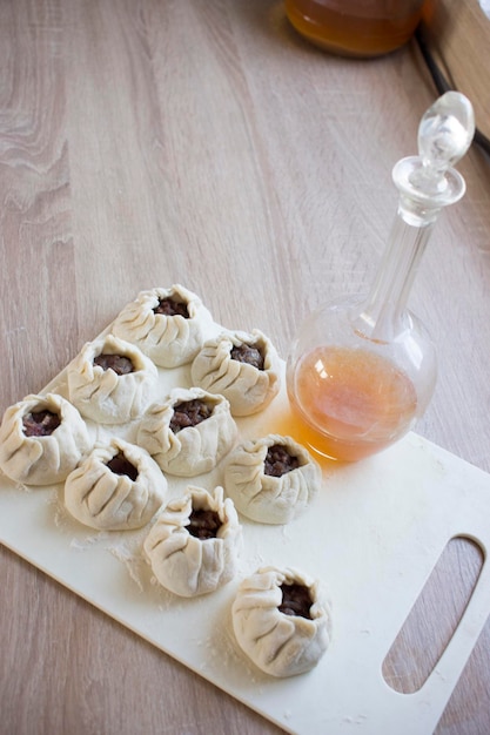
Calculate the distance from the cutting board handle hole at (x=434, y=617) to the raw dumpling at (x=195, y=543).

About 164 millimetres

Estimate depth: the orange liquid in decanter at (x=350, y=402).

About 900 millimetres

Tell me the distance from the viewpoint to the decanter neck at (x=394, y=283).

About 864 millimetres

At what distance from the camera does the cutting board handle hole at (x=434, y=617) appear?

About 875 millimetres

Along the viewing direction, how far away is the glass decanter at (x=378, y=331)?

About 898 millimetres

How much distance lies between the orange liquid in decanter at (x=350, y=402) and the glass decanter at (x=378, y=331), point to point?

About 49 millimetres

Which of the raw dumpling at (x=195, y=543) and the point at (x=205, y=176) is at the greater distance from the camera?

The point at (x=205, y=176)

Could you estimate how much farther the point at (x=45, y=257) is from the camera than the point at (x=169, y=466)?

About 137 millimetres

